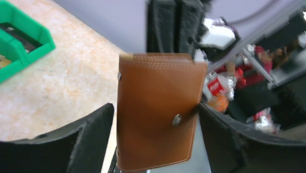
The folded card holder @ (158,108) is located 2.6 cm from the end effector's fingertips.
